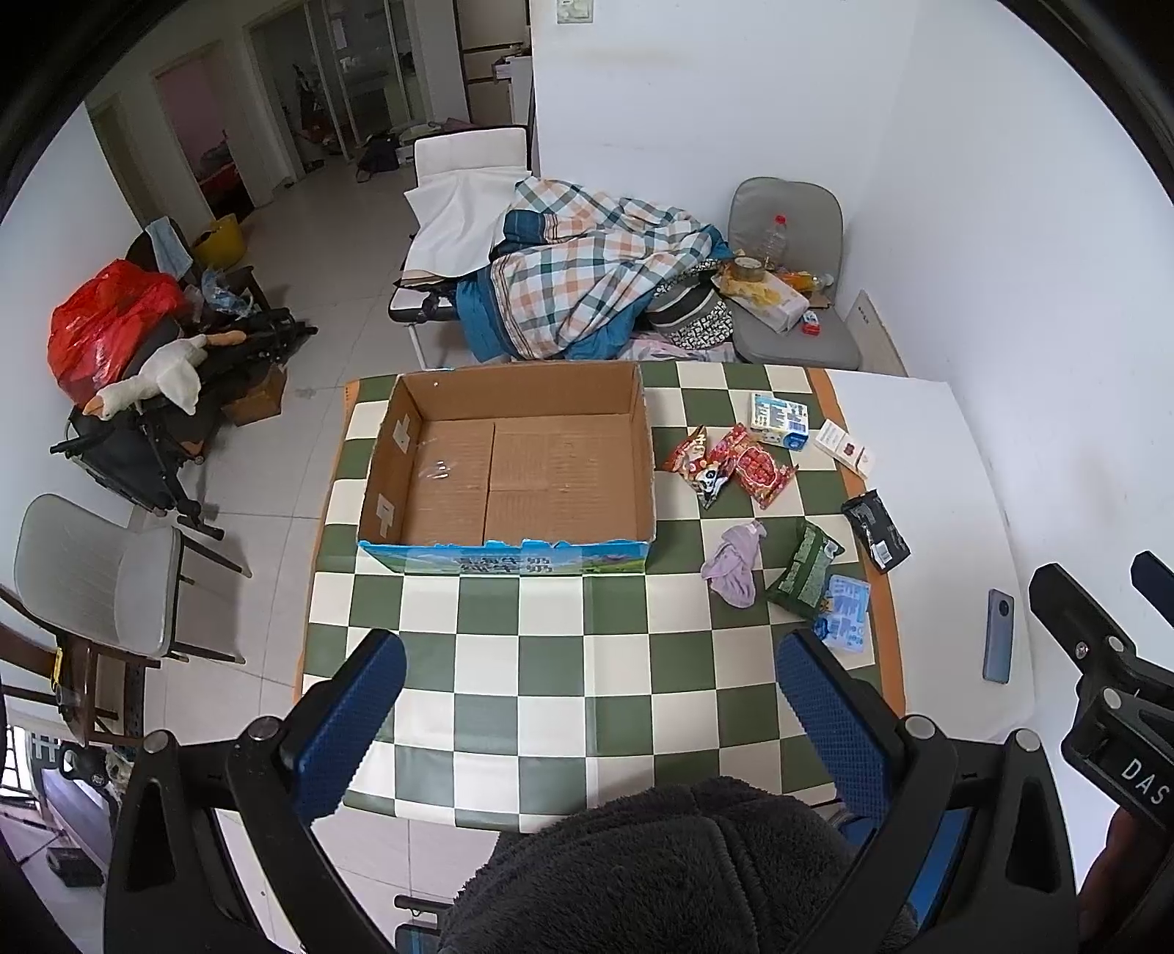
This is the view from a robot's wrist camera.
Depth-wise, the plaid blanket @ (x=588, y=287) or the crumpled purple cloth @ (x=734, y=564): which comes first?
The crumpled purple cloth
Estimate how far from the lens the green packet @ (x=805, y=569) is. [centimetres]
Approx. 50.8 cm
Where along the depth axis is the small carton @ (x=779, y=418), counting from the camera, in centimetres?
Approx. 60.2 cm
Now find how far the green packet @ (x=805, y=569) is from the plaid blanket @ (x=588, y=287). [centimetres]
Approx. 86.8 cm
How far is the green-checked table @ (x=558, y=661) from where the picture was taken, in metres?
Approx. 0.501 m
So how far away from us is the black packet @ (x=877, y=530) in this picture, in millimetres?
Approx. 551 mm
